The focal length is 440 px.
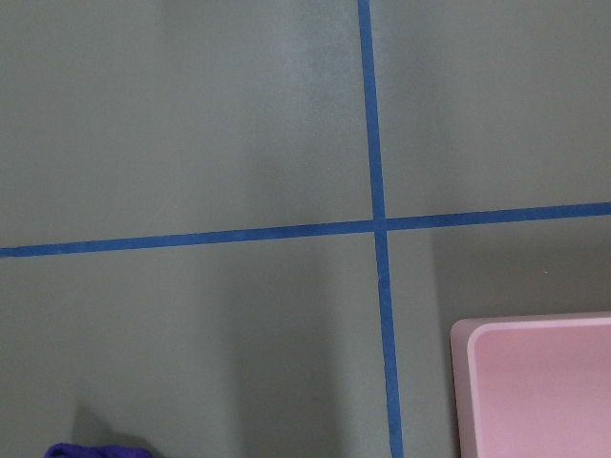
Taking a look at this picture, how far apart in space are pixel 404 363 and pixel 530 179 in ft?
0.589

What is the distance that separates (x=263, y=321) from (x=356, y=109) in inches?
7.79

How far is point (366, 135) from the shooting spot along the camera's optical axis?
376mm

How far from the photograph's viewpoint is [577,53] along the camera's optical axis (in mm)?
360

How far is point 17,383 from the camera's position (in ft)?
1.297

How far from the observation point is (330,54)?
1.268 ft

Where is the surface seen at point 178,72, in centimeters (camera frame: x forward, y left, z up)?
(40.3, 11.7, 14.1)

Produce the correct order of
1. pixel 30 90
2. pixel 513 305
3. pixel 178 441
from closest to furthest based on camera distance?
pixel 513 305, pixel 178 441, pixel 30 90

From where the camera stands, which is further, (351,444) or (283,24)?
(283,24)

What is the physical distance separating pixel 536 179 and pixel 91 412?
1.391 ft

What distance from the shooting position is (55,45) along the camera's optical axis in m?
0.421

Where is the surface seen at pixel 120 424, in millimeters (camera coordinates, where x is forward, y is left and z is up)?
(380, 160, -170)

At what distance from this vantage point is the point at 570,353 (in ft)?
1.104

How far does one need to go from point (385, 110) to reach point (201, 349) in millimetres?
257

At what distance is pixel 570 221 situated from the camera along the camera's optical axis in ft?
1.147

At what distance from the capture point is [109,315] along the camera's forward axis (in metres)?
0.390

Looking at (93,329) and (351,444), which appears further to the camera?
(93,329)

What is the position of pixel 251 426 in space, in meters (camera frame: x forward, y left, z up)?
(0.366, 0.046, -0.166)

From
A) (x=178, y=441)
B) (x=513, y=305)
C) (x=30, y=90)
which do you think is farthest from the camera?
(x=30, y=90)

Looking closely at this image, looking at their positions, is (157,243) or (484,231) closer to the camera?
(484,231)

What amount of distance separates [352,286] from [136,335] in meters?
0.193

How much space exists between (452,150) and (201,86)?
227 mm

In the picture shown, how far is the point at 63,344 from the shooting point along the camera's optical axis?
393 millimetres
